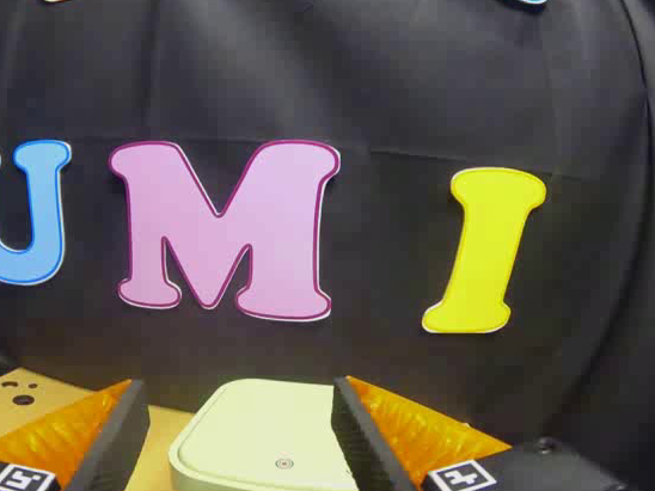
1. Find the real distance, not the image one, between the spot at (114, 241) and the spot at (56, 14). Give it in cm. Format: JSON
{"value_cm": 50.6}
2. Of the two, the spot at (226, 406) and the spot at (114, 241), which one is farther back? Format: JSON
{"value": "spot at (114, 241)"}
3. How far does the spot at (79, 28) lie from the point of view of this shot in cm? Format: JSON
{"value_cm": 45.7}
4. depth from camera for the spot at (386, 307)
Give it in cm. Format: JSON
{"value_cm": 57.9}
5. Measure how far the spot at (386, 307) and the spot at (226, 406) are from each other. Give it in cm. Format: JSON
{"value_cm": 30.3}
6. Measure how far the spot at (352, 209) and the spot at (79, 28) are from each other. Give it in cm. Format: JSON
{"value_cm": 58.0}
